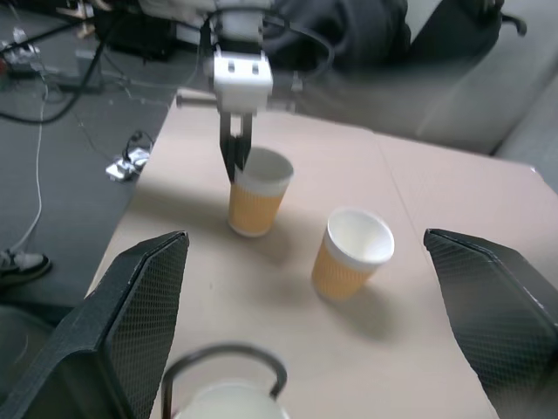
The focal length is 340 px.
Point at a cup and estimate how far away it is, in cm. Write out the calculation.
Pixel: (357, 243)
Edge pixels: (340, 300), (368, 213)
Apparent size = sqrt((368 - 340)^2 + (300 - 213)^2) = 91 px
Actual size: about 9.9 cm
Distance from the camera = focal length * actual size / apparent size = 340 * 9.9 / 91 = 37.0 cm
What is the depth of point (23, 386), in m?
0.05
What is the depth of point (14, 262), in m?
1.06
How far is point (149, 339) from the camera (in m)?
0.07
